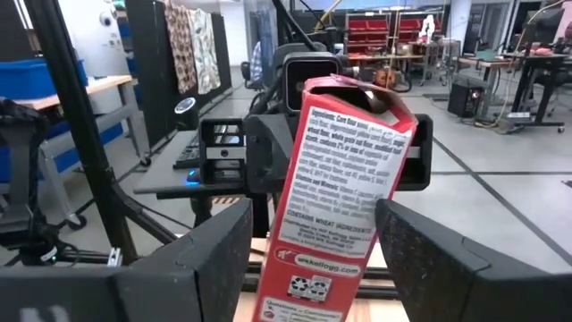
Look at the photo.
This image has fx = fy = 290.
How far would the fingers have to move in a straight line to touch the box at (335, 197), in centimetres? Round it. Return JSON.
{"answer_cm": 1}
